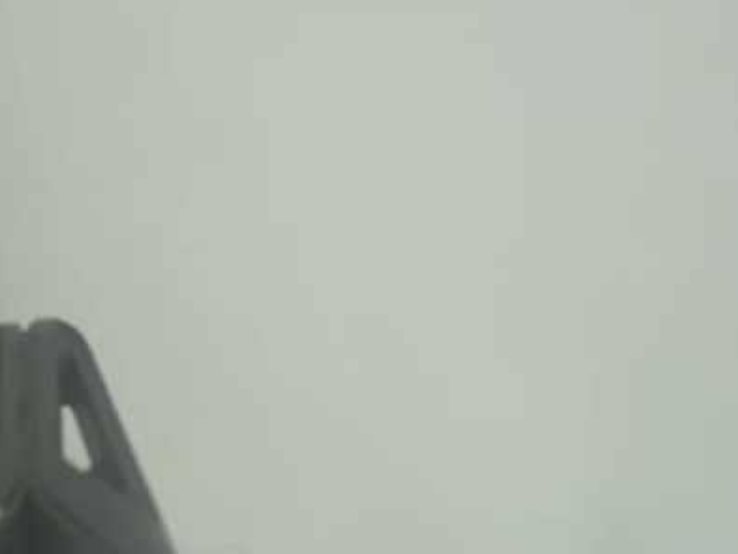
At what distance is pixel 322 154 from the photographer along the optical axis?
0.695 metres

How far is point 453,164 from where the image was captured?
2.375ft

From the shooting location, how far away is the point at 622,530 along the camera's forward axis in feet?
3.307

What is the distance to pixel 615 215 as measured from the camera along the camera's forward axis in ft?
2.569

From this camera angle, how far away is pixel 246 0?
0.616 meters

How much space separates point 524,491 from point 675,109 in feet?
1.266

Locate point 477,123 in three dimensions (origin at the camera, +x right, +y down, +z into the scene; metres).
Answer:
(0.072, -0.110, 0.710)

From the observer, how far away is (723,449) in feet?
3.157

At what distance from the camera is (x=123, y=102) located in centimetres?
63.5

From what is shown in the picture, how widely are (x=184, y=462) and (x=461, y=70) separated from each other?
42.2 cm

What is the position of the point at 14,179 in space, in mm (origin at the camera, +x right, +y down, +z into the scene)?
(-258, -75, 649)

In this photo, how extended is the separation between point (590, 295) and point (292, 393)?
0.250m

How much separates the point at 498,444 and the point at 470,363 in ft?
0.345

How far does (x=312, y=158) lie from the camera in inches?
27.37

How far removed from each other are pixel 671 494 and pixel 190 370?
48.4 centimetres

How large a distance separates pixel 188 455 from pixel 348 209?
0.286m

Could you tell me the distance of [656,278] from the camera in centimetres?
82.9

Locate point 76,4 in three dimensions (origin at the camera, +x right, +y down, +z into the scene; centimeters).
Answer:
(-18.9, -18.4, 58.8)
